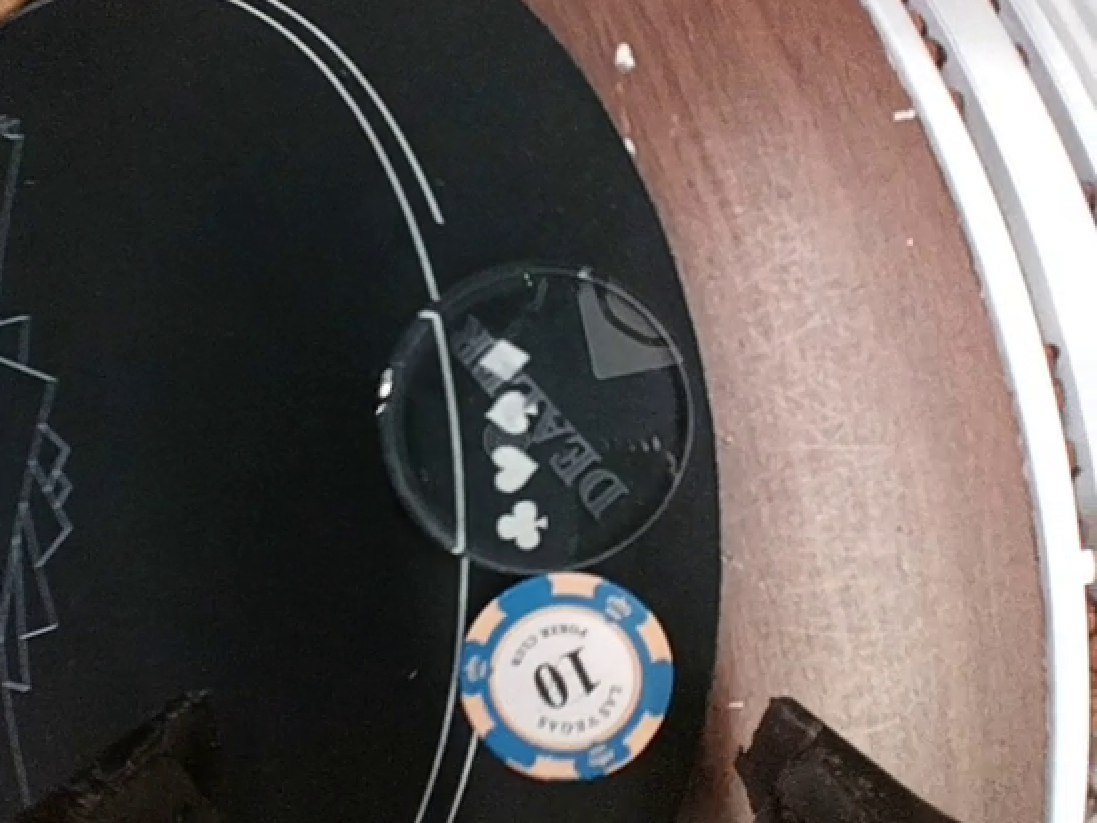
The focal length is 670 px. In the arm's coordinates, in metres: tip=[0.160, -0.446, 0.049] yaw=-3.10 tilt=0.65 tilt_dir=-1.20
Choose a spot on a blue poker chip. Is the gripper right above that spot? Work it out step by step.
Blue poker chip: at (566, 658)
Going straight down, the gripper lands at: (513, 706)
Error right in the picture ≈ 0.010 m
Error up in the picture ≈ 0.010 m
Picture right, in the arm's axes = (cos(yaw), sin(yaw)) = (cos(-3.10), sin(-3.10)) = (-0.999, -0.042)
Picture up, in the arm's axes = (-sin(yaw), cos(yaw)) = (0.042, -0.999)
Move = error right × picture right + error up × picture up = 0.010 × (-0.999, -0.042) + 0.010 × (0.042, -0.999) = (-0.010, -0.010) m
New position = tip + move = (0.160, -0.446) + (-0.010, -0.010) = (0.150, -0.456) m
Length of the move = √((-0.010)² + (-0.010)²) = 0.014 m
Lined up (within 0.02 m)? 0.014 < 0.02, so yes
